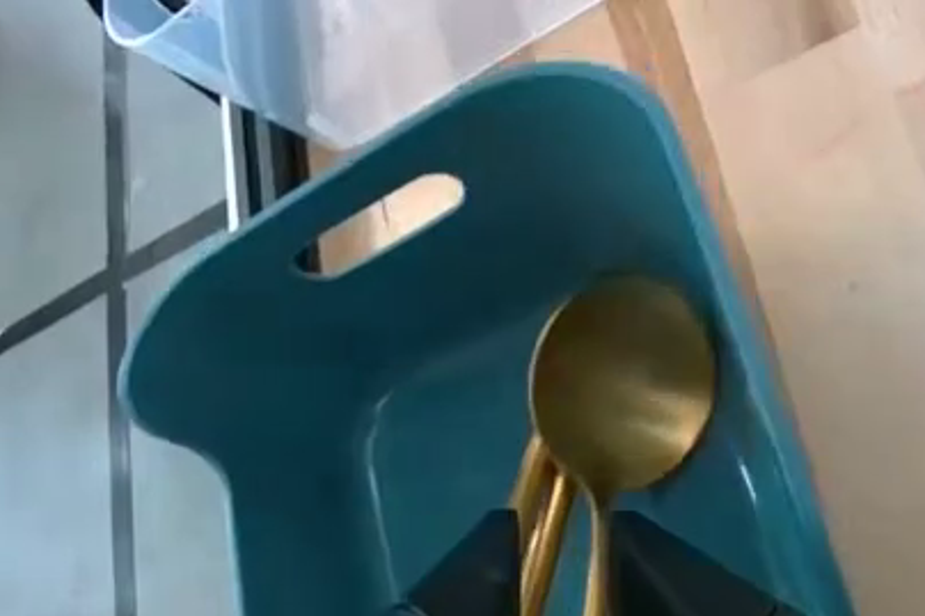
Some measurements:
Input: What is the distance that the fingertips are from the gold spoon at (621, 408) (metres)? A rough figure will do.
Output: About 0.07 metres
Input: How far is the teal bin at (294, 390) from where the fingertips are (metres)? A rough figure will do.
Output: About 0.13 metres
